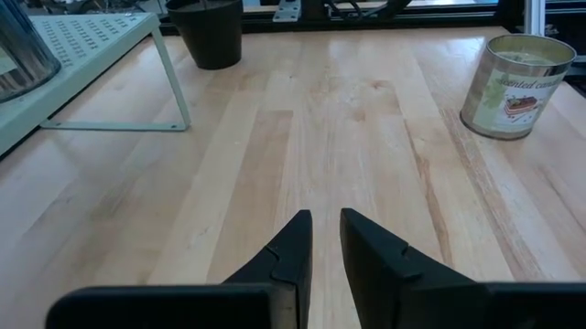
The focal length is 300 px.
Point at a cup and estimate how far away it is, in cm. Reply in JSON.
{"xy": [509, 110], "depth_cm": 30.5}
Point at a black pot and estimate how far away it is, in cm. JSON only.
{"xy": [208, 26], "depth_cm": 44.8}
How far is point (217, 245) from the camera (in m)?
0.257
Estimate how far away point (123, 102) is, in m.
0.444
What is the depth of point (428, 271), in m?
0.061
